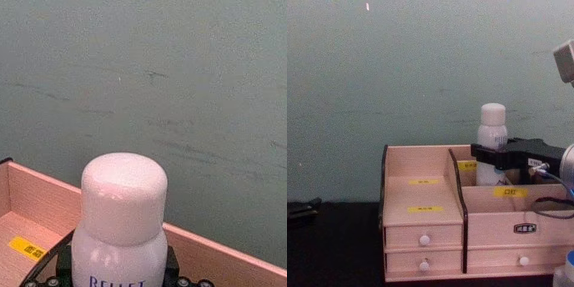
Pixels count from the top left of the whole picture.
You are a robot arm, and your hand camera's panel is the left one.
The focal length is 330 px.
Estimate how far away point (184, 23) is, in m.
0.253
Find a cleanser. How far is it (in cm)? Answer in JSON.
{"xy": [119, 237], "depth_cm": 12.0}
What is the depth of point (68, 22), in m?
0.315
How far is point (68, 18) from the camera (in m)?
0.314
